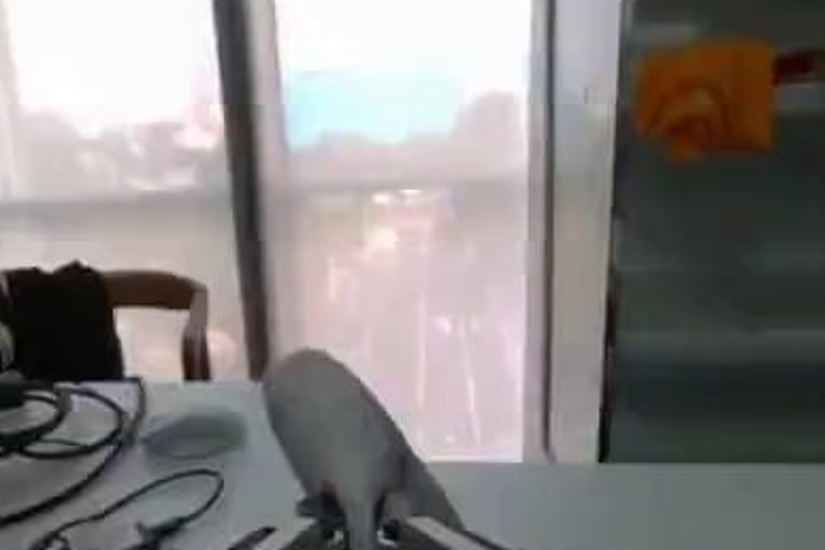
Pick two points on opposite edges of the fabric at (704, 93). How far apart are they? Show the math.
Actual size ~ 15.6 cm
Edge pixels: (704, 43), (704, 156)
Apparent size = 156 - 43 = 113 px
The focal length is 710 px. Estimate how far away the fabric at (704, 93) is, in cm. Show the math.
Depth = focal length * actual size / apparent size = 710 * 15.6 / 113 = 98.0 cm
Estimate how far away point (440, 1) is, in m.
1.553
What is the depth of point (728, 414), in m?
1.460
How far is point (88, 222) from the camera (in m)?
1.903
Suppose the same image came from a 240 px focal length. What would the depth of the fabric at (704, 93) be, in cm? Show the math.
Depth = focal length * actual size / apparent size = 240 * 15.6 / 113 = 33.1 cm
